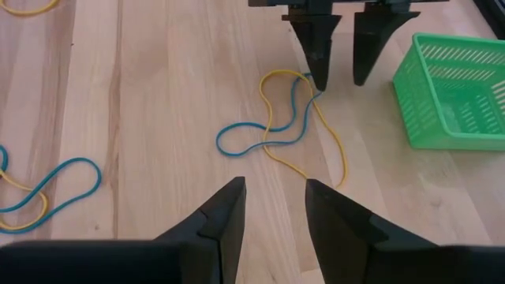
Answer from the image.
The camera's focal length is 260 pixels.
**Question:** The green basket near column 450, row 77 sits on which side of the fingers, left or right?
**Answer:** Right.

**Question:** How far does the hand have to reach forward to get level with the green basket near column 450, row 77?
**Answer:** About 0.21 m, forward only.

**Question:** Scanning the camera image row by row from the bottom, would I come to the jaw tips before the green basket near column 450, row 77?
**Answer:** Yes.

